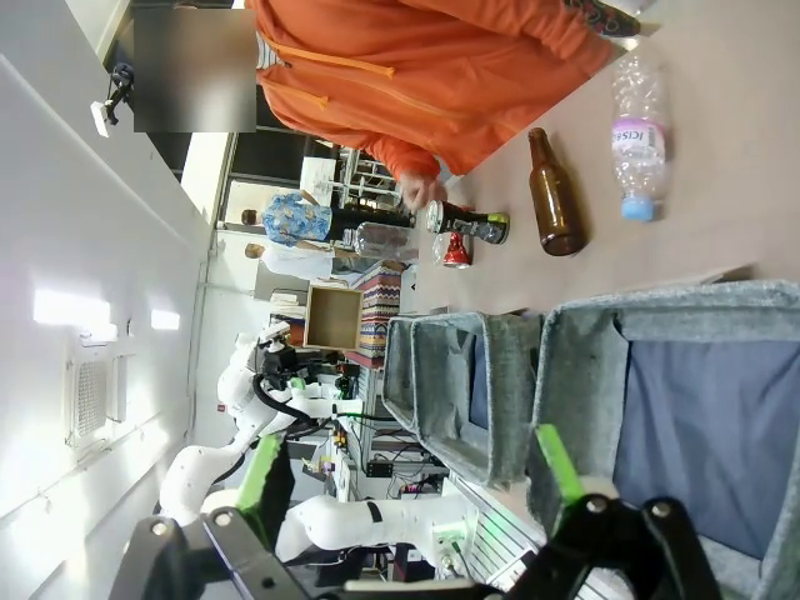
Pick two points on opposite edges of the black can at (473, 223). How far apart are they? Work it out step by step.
Real size ≈ 13.4 cm
Edges: (428, 215), (508, 230)
Size in pixels = √((508 - 428)² + (230 - 215)²) = 81 px
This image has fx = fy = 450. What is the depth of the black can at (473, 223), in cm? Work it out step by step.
Depth = focal length × real size / size in pixels = 450 × 13.4 / 81 = 74.4 cm
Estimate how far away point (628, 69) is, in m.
0.427
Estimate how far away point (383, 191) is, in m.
4.832
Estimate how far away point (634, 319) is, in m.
0.394
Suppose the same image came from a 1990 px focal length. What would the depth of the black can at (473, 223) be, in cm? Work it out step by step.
Depth = focal length × real size / size in pixels = 1990 × 13.4 / 81 = 329.2 cm
